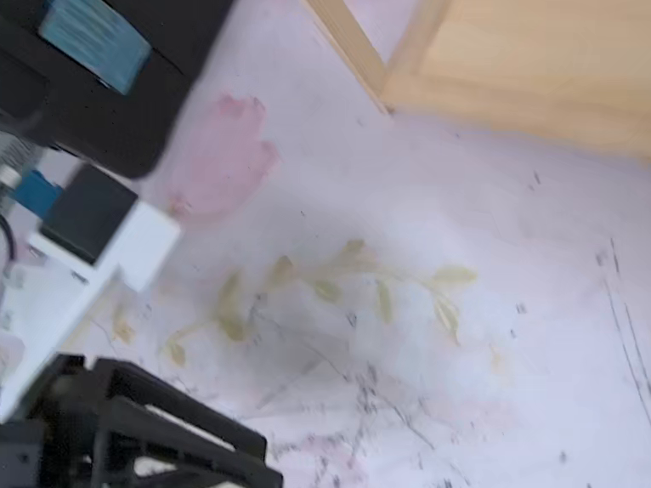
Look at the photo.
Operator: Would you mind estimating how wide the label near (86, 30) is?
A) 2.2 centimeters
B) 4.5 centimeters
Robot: B
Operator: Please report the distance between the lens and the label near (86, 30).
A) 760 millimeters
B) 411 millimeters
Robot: B
